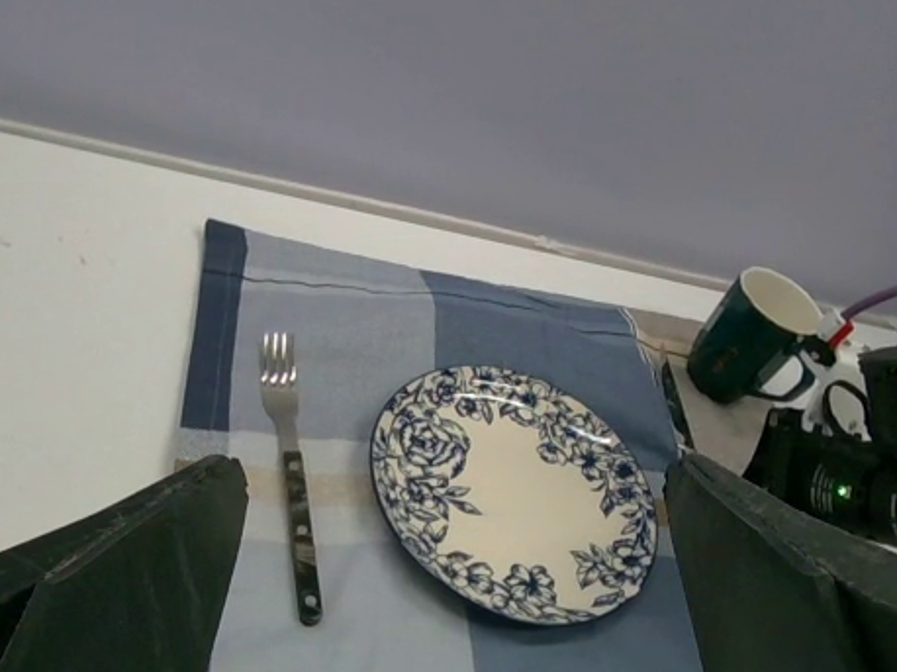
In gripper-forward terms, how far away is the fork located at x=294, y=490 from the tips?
The fork located at x=294, y=490: 6.6 in.
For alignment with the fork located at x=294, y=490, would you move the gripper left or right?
The answer is left.
